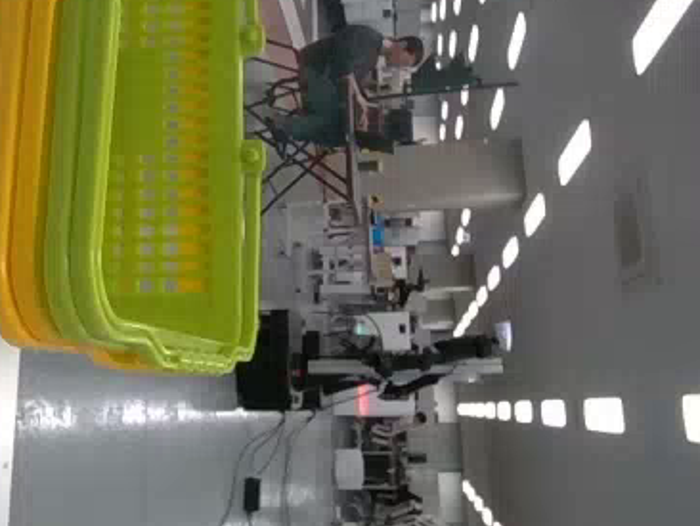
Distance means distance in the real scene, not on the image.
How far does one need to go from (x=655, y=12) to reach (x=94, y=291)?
537.2cm

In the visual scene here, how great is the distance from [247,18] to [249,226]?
0.495 ft

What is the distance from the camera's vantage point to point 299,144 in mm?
5242

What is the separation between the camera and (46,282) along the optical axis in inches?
9.02

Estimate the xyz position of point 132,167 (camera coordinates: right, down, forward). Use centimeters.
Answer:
(-14.5, -6.4, 48.8)

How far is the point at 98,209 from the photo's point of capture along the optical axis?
241mm

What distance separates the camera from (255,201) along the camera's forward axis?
495 millimetres

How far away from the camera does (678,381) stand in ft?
16.54

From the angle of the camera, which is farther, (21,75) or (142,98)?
(142,98)

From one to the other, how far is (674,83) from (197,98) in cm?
486.7

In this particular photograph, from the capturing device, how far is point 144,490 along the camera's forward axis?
288.7 centimetres

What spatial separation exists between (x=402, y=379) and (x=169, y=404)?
1734 millimetres

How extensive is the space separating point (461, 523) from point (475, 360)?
4947 mm

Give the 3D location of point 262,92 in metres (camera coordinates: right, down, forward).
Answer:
(-0.671, -1.310, 5.686)

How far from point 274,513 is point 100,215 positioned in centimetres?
559.6

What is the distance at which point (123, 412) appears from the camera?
2674mm

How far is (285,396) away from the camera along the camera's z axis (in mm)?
4434

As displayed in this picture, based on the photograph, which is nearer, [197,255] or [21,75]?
[21,75]

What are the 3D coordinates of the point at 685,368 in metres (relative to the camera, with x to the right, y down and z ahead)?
(2.016, 0.631, 4.898)

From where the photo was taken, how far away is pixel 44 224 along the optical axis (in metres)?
0.24
